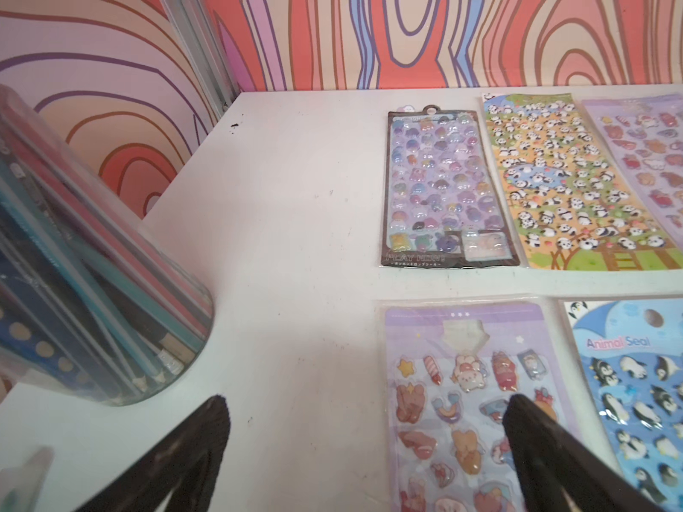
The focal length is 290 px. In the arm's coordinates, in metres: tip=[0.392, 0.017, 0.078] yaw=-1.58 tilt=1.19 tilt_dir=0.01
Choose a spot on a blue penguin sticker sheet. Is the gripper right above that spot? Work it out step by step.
Blue penguin sticker sheet: at (677, 367)
Where the gripper would land: (372, 450)
Gap right in the picture ≈ 0.165 m
Gap up in the picture ≈ 0.033 m
Picture right, in the arm's axes = (cos(yaw), sin(yaw)) = (cos(-1.58), sin(-1.58)) = (-0.009, -1.000)
Picture up, in the arm's axes = (-sin(yaw), cos(yaw)) = (1.000, -0.009)
Move = gap right × picture right + gap up × picture up = 0.165 × (-0.009, -1.000) + 0.033 × (1.000, -0.009) = (0.032, -0.165) m
Goal = tip + move = (0.392, 0.017) + (0.032, -0.165) = (0.424, -0.148) m
Length of the move = √(0.032² + (-0.165)²) = 0.168 m
Lined up (within 0.02 m)? 0.168 ≥ 0.02, so no
